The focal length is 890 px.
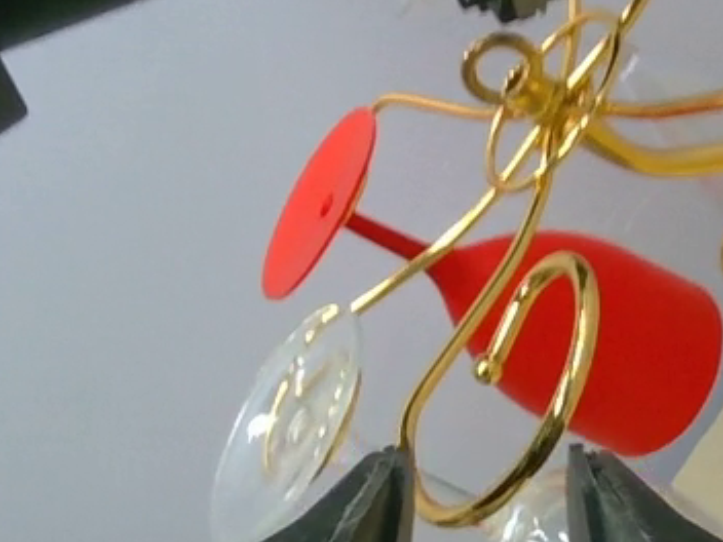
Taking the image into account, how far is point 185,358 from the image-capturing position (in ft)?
1.75

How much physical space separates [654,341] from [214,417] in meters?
0.31

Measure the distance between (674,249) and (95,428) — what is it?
1.211ft

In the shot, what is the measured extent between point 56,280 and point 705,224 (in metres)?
0.39

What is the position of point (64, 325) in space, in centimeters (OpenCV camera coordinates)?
(-16.0, 3.0, 52.0)

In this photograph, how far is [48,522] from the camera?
1.803 ft

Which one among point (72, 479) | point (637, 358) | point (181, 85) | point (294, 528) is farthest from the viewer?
point (72, 479)

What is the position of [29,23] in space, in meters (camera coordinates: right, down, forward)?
(-0.062, -0.047, 0.181)

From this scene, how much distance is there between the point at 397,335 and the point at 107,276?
16.7cm

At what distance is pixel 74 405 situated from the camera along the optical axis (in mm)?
532

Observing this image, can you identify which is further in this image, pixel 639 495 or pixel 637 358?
pixel 637 358

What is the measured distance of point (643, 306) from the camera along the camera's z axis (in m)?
0.31

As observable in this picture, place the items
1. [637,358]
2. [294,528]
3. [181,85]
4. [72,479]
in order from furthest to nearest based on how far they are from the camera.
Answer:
[72,479], [181,85], [637,358], [294,528]

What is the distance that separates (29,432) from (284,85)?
0.24m

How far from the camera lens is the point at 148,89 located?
493 mm

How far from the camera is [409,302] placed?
0.54 m

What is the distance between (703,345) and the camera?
318mm

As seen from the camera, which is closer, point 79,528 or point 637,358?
point 637,358

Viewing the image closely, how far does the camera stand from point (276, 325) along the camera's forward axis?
1.763ft

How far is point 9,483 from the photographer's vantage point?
0.54m

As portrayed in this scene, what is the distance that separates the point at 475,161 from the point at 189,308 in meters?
0.18

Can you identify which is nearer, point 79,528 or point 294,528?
point 294,528

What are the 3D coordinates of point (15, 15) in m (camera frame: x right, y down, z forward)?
(-0.063, -0.047, 0.177)
